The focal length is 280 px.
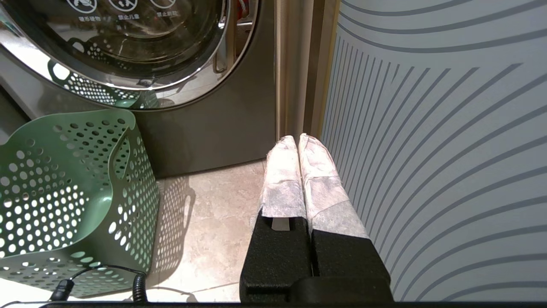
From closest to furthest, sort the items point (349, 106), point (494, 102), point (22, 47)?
point (494, 102)
point (349, 106)
point (22, 47)

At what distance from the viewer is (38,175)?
2.196ft

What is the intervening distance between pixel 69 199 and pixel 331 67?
80.1cm

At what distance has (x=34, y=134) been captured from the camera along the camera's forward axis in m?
0.66

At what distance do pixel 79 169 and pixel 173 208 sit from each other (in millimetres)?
283

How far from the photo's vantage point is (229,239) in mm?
773

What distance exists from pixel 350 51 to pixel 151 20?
471 millimetres

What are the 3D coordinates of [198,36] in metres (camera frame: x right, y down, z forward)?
(-0.169, -0.258, 0.608)

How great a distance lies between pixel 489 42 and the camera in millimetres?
155

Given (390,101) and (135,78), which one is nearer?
(390,101)

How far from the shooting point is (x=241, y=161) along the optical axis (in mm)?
921

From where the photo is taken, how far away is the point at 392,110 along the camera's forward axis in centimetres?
22.1

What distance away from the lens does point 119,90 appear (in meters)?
0.65

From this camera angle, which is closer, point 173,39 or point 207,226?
point 173,39

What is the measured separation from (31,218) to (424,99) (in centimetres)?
82.4

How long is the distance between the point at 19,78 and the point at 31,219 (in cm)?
32.0

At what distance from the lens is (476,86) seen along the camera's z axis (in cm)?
16.3

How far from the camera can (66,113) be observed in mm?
673

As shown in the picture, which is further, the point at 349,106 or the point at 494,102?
the point at 349,106

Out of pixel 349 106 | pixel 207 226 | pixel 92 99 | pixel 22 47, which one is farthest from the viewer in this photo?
pixel 207 226

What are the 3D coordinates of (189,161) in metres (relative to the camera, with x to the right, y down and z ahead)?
(-0.269, 0.027, 0.875)

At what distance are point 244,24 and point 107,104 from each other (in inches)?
15.01

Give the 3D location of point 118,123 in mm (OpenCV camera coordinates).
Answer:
(-404, -76, 712)
